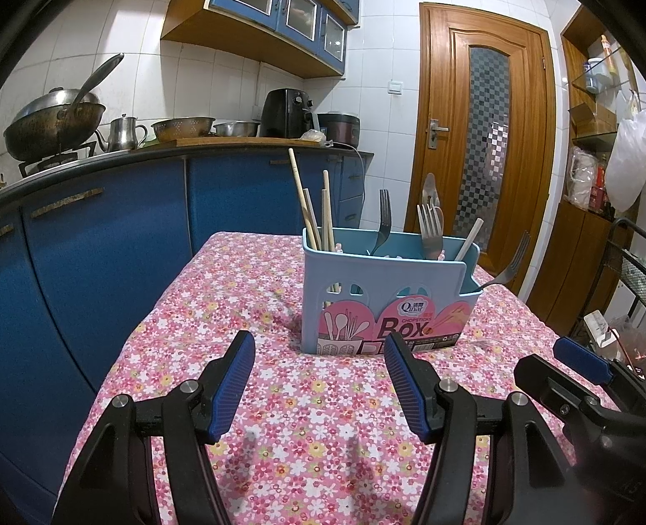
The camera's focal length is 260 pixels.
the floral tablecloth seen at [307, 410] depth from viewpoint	18.0 centimeters
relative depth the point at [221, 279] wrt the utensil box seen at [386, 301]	13.1 centimeters
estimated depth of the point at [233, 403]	7.9 centimeters
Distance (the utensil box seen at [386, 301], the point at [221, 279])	24.2 centimeters
